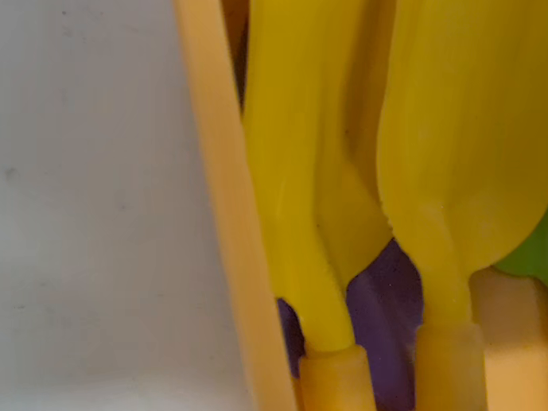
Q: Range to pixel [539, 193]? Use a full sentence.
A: From the viewpoint of this photo, pixel [539, 193] is 0.147 m away.
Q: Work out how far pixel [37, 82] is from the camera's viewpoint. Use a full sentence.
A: The distance between the lens and pixel [37, 82] is 0.134 m.
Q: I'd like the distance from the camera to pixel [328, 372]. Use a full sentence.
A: The distance from the camera to pixel [328, 372] is 0.129 m.
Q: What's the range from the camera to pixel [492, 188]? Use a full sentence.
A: Judging by eye, pixel [492, 188] is 0.140 m from the camera.
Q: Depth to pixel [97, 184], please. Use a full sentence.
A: Measured from the camera, pixel [97, 184] is 0.136 m away.
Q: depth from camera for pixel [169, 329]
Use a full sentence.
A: Judging by eye, pixel [169, 329] is 0.137 m from the camera.
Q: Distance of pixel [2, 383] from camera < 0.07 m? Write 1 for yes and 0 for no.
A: 0
